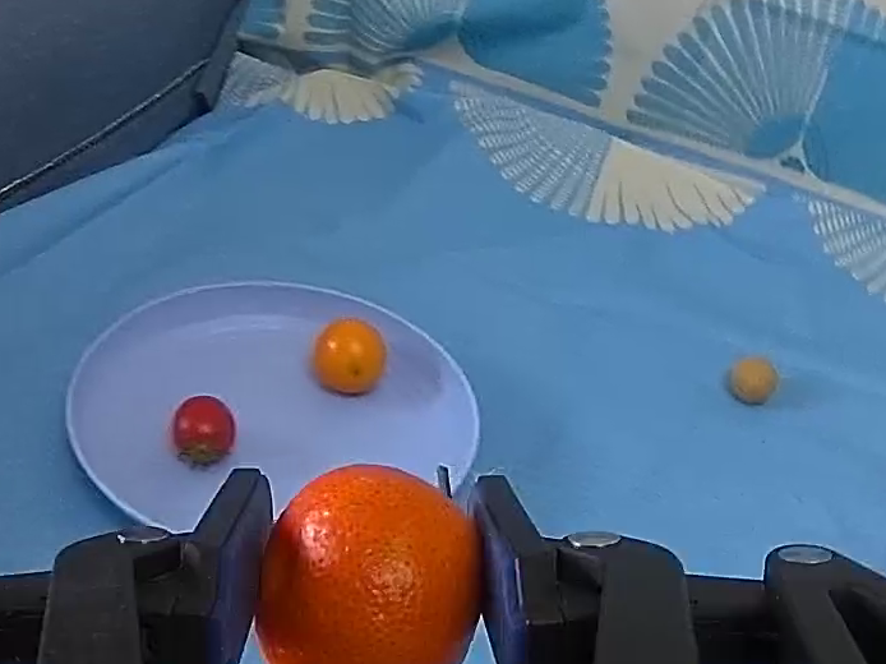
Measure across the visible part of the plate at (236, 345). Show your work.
Actual span ≈ 19.7 cm
Edges: (67, 431), (454, 362)
Span in the image = √((454 − 67)² + (431 − 362)²) = 393 px
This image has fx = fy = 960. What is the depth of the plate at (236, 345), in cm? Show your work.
Distance = focal length × actual span / span in the image = 960 × 19.7 / 393 = 48.1 cm
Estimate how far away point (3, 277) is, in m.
0.52
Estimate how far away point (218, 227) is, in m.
0.61
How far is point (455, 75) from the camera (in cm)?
78.4
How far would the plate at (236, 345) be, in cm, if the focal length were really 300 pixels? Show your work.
Distance = focal length × actual span / span in the image = 300 × 19.7 / 393 = 15.0 cm
